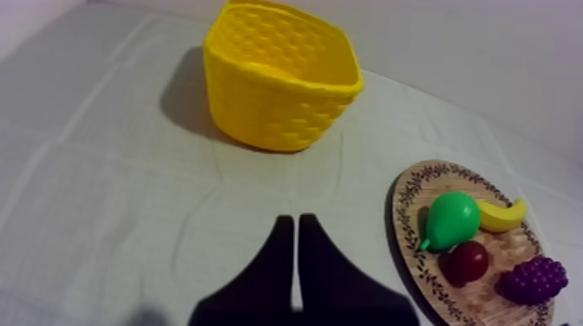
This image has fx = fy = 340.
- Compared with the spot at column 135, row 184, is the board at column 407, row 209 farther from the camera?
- Yes
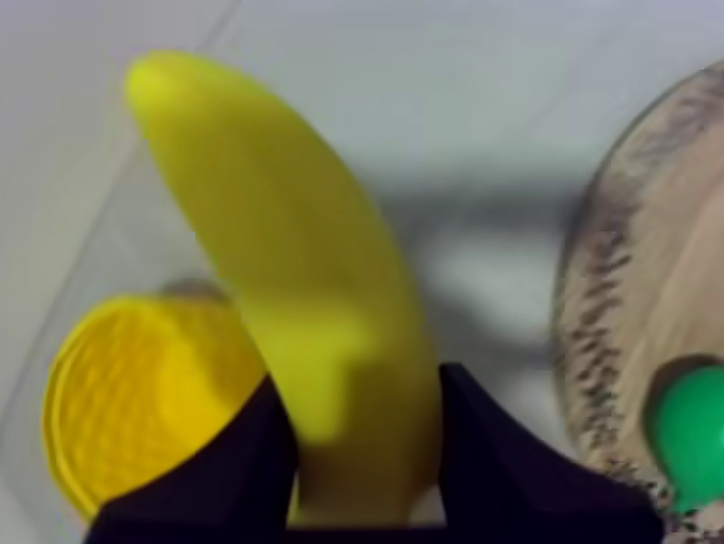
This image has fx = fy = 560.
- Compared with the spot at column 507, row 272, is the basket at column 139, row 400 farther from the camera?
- Yes
